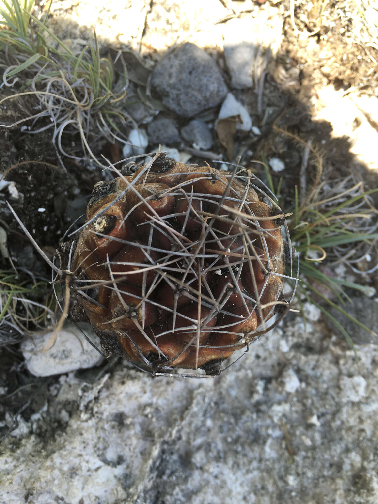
(1) How much farther away does the gray pebble near column 188, row 81 sit than the spiny cactus near column 179, row 263? Reply in plain English.
Solution: That's about 72 mm.
(2) From this vantage point, how far off is pixel column 56, row 205? Reply in plain English.
Solution: It's 187 mm away.
(3) Which one is closer up, pixel column 190, row 400 or pixel column 289, row 105? Reply in plain English.
Solution: Pixel column 190, row 400 is closest.
(4) Is pixel column 190, row 65 nearer than 500 mm to the camera or not?
Solution: Yep
(5) Estimate, in the real 3D scene, the distance from pixel column 56, row 205 to the white stone near column 61, row 351. Reply in plain English.
Solution: Roughly 60 mm in a straight line.
(6) Now find how far the gray pebble near column 188, row 81 is from the spiny cactus near column 179, row 263. Reply in plain English.
Solution: Best guess: 108 mm.
(7) Depth of the white stone near column 61, row 351 from the viewer? Reply in plain English.
Solution: It's 178 mm away.
(8) Quick check: how far is pixel column 190, row 400 from pixel column 190, row 65? Reply in plain English.
Solution: approx 145 mm
